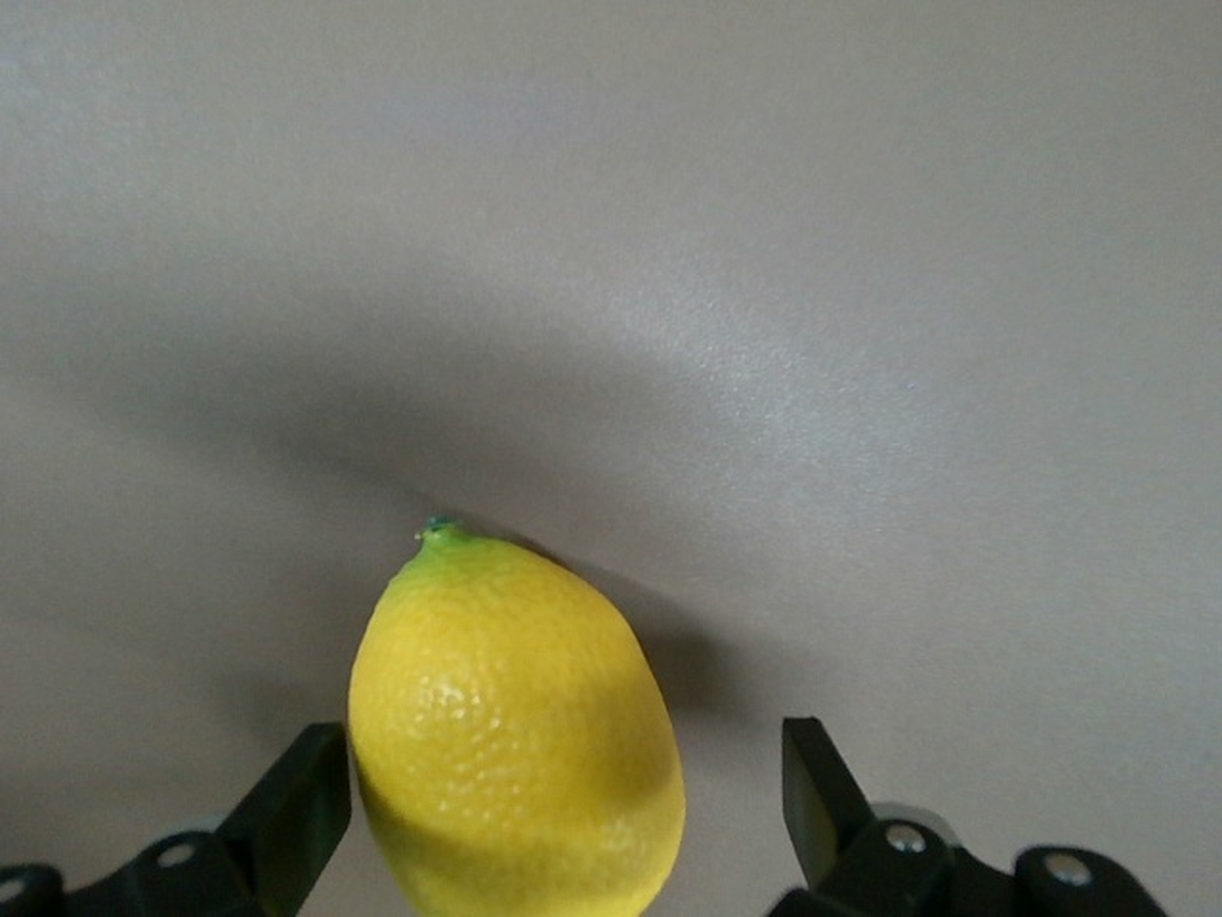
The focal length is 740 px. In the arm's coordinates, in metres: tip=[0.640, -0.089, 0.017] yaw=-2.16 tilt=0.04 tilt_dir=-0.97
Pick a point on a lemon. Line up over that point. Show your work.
Lemon: at (516, 749)
Where the gripper would land: (566, 730)
Gap right in the picture ≈ -0.008 m
Gap up in the picture ≈ 0.013 m (measured parallel to the ground, though from here the point appears below the landing spot)
Picture right, in the arm's axes = (cos(yaw), sin(yaw)) = (cos(-2.16), sin(-2.16)) = (-0.556, -0.831)
Picture up, in the arm's axes = (-sin(yaw), cos(yaw)) = (0.831, -0.556)
Move = gap right × picture right + gap up × picture up = -0.008 × (-0.556, -0.831) + 0.013 × (0.831, -0.556) = (0.015, -0.001) m
Goal = tip + move = (0.640, -0.089) + (0.015, -0.001) = (0.655, -0.090) m
Distance to move = √(0.015² + (-0.001)²) = 0.015 m
Lined up before moving (within 0.02 m)? 0.015 < 0.02, so yes
